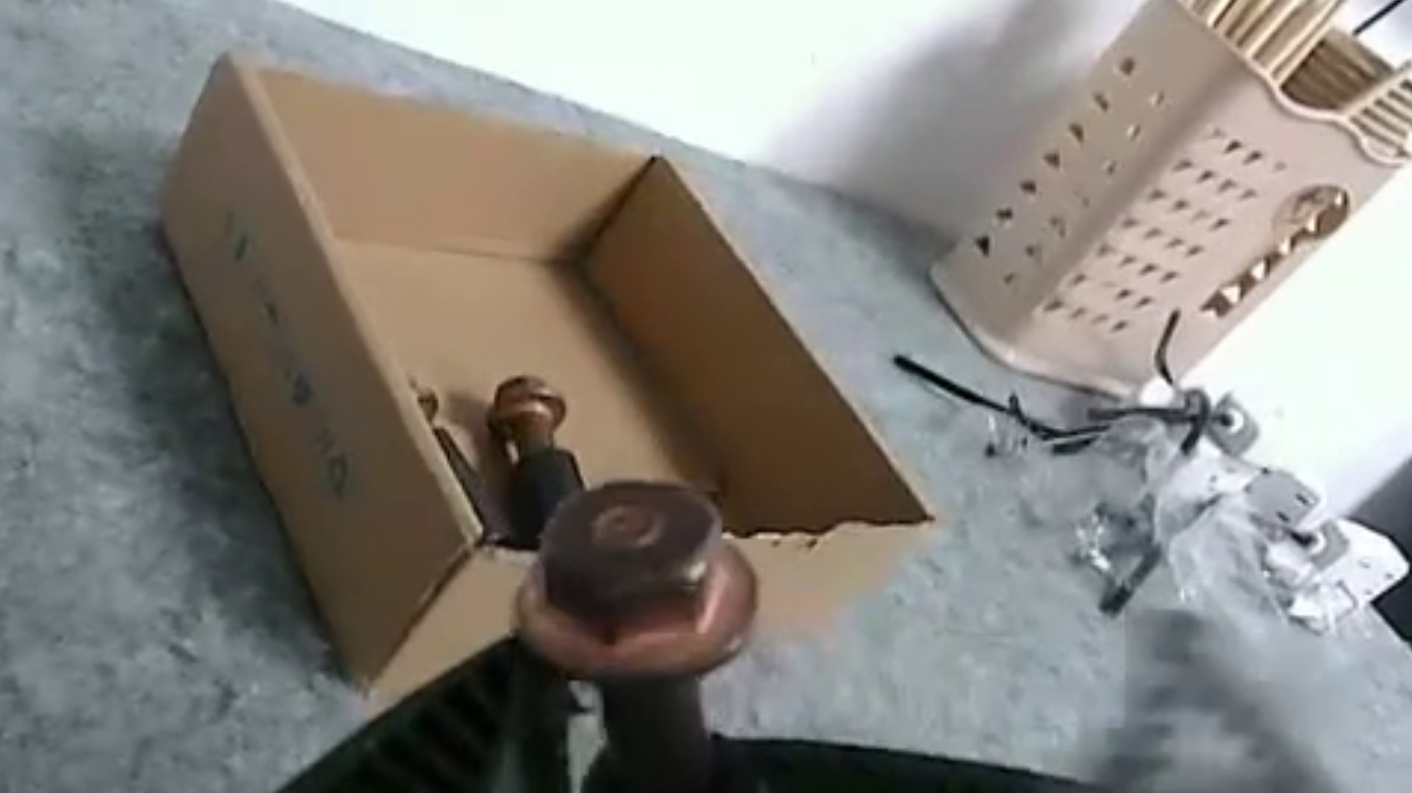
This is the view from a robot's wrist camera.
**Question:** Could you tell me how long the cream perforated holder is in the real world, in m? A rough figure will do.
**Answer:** approx. 0.20 m

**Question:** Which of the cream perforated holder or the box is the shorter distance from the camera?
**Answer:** the box

